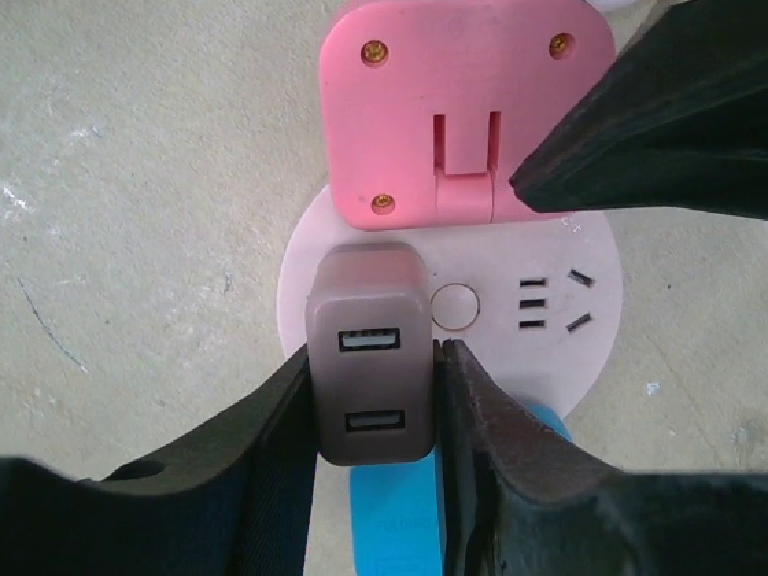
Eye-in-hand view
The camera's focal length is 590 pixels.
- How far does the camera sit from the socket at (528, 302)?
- It's 169 mm away.
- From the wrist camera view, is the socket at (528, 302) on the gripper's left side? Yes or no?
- No.
